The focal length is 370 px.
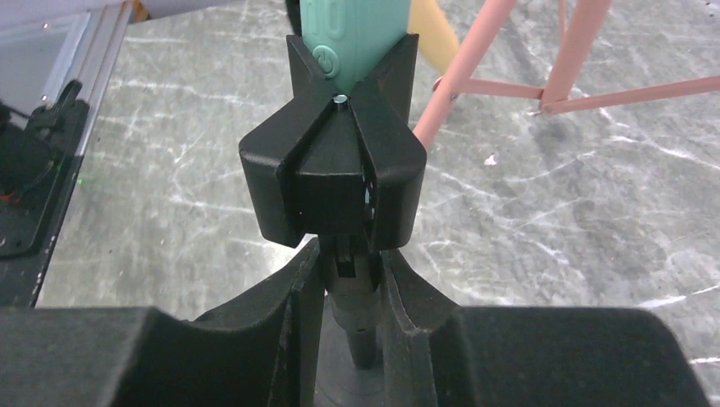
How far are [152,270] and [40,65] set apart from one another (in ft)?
1.303

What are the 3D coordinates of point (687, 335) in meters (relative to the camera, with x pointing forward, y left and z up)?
(0.250, -0.220, -0.092)

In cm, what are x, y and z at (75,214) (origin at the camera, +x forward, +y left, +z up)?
(38.0, 30.4, -1.3)

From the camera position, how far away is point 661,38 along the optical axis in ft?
1.216

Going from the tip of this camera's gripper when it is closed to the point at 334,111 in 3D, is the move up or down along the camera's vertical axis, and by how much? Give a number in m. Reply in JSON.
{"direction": "up", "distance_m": 0.041}

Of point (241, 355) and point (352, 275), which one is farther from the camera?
point (352, 275)

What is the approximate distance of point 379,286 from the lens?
0.127 meters

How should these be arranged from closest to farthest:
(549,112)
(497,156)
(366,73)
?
(366,73) < (549,112) < (497,156)

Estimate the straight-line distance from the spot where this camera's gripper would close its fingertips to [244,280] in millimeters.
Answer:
202

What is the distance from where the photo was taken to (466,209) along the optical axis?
317 mm

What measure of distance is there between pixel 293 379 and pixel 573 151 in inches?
12.95

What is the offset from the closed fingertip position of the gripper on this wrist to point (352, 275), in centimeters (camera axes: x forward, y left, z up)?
(-3.1, -0.1, -0.5)

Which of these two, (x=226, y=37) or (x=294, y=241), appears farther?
(x=226, y=37)

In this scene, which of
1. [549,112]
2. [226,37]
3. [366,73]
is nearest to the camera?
[366,73]

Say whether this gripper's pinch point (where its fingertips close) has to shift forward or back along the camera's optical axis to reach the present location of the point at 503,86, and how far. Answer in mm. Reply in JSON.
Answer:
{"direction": "forward", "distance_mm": 113}

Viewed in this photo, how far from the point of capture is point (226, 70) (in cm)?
44.7

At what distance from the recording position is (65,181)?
1.311ft

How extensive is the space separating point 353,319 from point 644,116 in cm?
34.5

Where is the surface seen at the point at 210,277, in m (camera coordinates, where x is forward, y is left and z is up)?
(0.323, 0.138, -0.067)

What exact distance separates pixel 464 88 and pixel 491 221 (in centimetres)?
12.8

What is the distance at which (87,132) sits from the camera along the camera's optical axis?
432mm

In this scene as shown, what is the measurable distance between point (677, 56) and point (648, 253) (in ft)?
0.717

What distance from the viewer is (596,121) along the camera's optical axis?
1.108ft

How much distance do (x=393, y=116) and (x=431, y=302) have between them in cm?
4.3

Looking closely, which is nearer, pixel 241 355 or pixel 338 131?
pixel 241 355

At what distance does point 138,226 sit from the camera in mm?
360

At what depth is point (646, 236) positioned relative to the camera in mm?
284
